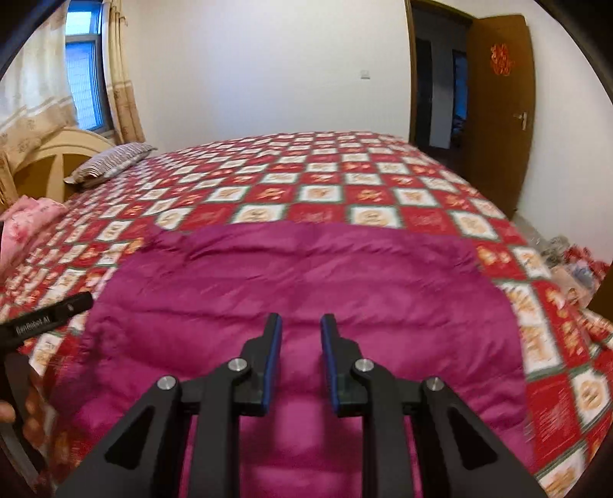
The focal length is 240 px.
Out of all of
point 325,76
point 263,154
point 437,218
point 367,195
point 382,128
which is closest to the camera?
point 437,218

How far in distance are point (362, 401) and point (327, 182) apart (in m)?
0.446

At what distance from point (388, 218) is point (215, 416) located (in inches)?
13.55

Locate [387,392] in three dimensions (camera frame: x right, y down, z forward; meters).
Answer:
(0.027, 0.040, 0.060)

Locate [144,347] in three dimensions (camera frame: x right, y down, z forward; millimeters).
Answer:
(-113, 63, 136)

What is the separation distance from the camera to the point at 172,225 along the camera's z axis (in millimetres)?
367

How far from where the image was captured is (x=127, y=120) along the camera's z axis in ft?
3.812

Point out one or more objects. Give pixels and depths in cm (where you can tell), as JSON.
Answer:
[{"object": "pink blanket", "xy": [26, 226]}, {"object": "striped pillow", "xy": [111, 162], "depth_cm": 90.4}, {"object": "open brown door", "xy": [497, 115]}]

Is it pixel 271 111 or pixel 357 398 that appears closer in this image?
pixel 357 398

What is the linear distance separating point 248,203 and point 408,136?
1983 millimetres

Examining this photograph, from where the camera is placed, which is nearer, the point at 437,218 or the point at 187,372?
the point at 187,372

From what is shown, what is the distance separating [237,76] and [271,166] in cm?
158.3

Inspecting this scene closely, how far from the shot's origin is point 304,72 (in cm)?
143.5

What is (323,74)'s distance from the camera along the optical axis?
144.2 cm

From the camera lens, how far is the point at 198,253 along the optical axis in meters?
0.237

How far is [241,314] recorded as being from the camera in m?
0.159

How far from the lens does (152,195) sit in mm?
534

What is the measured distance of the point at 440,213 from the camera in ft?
1.127
